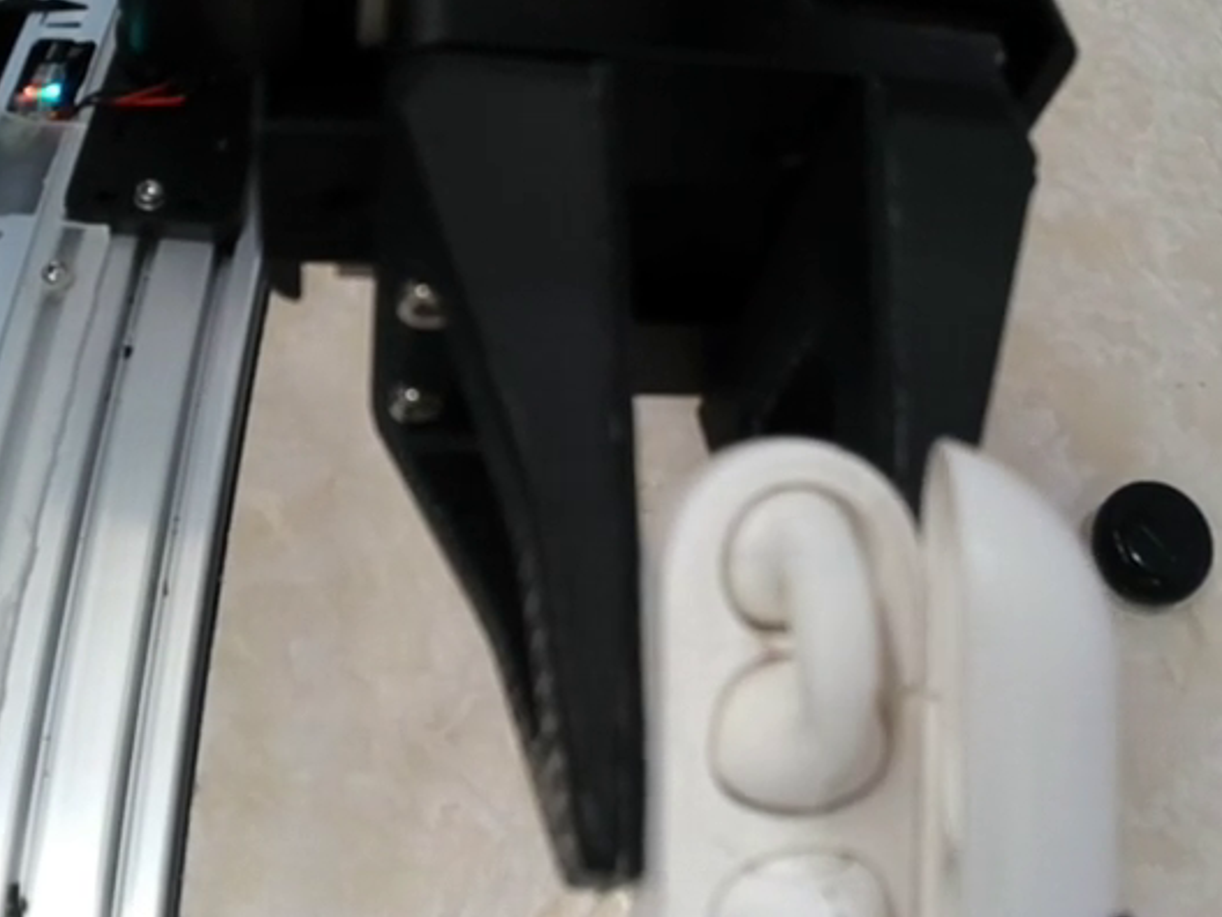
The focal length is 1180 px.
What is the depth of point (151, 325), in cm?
41.2
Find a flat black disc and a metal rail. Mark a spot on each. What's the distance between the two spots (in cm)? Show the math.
Flat black disc: pixel (1149, 545), depth: about 42.0 cm
Metal rail: pixel (82, 415), depth: about 38.7 cm
Gap across the image: about 38.8 cm
Depth gap = 42.0 - 38.7 = 3.3 cm
Distance = sqrt(gap across the image^2 + depth gap^2) = sqrt(38.8^2 + 3.3^2) = 38.9 cm
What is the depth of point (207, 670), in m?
0.356
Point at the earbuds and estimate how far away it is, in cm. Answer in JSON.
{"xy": [832, 624], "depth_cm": 9.1}
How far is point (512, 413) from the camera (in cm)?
10.4
